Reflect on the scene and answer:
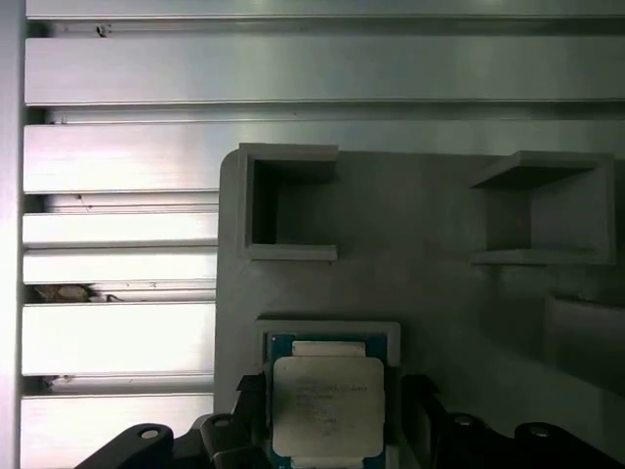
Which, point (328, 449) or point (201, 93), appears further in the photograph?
point (201, 93)

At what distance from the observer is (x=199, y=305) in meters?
0.168

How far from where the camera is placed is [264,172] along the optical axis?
5.60 inches

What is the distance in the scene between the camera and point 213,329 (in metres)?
0.168

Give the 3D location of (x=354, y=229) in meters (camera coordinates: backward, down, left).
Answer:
(-0.165, -0.004, -0.018)

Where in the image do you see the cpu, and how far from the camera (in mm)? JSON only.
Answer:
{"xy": [327, 406], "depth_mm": 148}

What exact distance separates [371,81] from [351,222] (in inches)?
2.58

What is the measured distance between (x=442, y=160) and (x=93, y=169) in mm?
155

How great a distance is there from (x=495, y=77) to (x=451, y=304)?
0.346 feet

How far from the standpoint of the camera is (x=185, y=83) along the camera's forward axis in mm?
173

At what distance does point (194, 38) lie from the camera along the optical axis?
0.174 meters

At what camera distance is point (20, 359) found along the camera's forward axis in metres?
0.168

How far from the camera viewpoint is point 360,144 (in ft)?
0.568

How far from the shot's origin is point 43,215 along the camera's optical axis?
170mm

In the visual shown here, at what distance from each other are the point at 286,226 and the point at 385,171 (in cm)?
4.9

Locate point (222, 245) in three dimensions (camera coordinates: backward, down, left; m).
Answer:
(-0.165, 0.003, 0.038)

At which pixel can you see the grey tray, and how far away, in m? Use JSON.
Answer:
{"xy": [439, 293], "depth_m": 0.165}

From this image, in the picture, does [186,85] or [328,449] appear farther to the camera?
[186,85]
